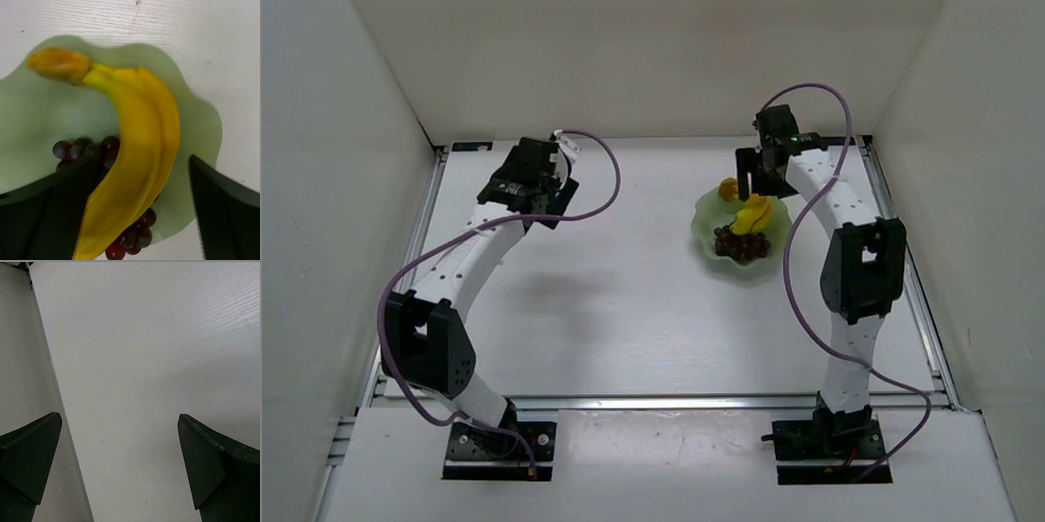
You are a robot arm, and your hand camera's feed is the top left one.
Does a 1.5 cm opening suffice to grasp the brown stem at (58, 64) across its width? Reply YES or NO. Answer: NO
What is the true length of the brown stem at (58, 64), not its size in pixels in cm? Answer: 5.0 cm
